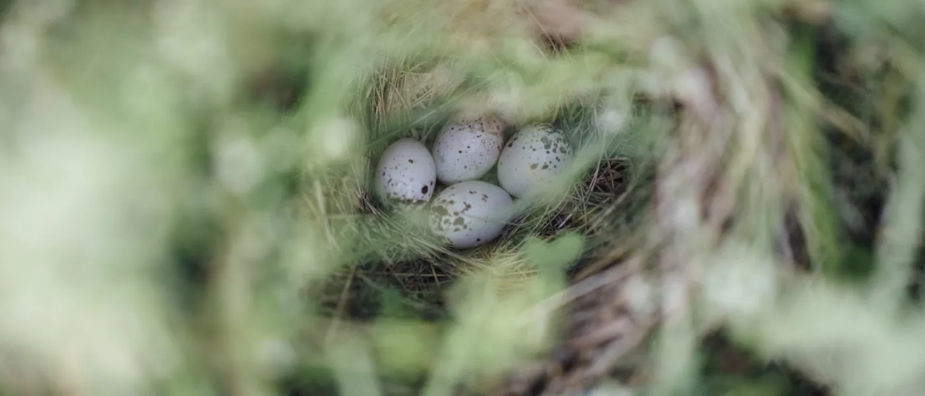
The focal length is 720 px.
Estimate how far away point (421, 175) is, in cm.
15.9
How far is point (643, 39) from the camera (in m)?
0.129
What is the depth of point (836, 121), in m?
0.115
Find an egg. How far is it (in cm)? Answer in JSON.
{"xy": [470, 213], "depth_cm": 15.5}
